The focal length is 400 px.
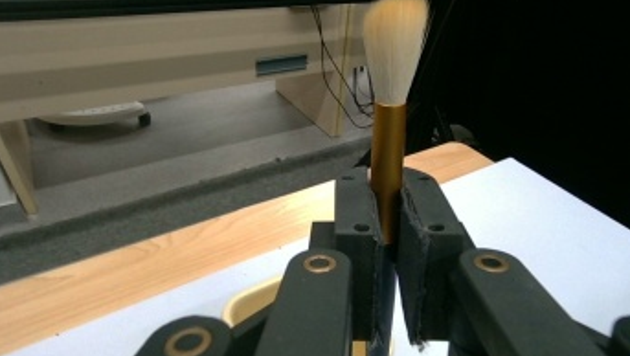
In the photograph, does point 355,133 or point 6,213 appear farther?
point 355,133

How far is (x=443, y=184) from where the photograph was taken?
530mm

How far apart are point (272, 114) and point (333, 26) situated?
0.59m

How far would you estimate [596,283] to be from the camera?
1.301ft

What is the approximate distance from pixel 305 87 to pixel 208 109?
0.49m

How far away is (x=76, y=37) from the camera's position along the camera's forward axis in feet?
3.80

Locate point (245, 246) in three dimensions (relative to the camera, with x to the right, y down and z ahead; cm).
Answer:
(-7.6, 7.6, 44.7)

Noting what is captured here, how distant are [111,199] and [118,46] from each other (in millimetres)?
517

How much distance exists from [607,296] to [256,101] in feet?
6.09

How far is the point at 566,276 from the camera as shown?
40.5 centimetres

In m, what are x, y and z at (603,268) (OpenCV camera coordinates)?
(0.317, 0.100, 0.414)

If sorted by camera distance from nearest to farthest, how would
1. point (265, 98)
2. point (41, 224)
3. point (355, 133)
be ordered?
point (41, 224) < point (355, 133) < point (265, 98)

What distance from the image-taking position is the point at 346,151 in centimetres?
172.9

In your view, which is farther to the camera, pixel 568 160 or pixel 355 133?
pixel 355 133

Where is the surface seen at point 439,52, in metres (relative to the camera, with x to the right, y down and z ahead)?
(0.438, -0.440, 1.363)

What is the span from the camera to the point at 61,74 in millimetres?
1188

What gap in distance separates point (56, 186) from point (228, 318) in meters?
1.51

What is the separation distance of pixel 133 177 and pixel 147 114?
409 millimetres

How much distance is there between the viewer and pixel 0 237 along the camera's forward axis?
1.26 meters

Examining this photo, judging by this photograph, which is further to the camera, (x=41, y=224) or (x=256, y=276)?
(x=41, y=224)

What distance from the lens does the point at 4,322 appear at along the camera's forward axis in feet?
1.20

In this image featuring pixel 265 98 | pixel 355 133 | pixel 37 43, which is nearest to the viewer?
pixel 37 43

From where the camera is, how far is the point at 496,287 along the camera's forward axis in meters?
0.06
